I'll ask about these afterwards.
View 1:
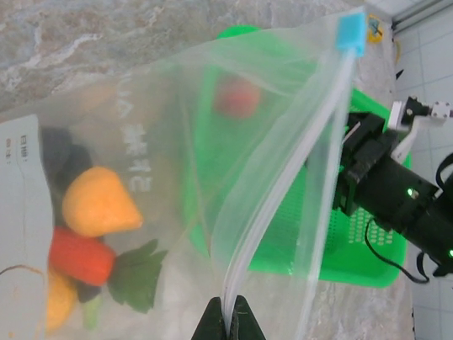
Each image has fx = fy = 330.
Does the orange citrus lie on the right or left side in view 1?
left
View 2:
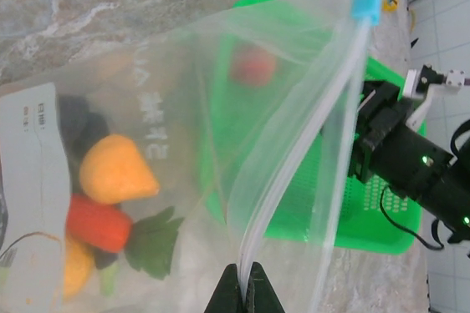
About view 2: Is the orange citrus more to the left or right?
left
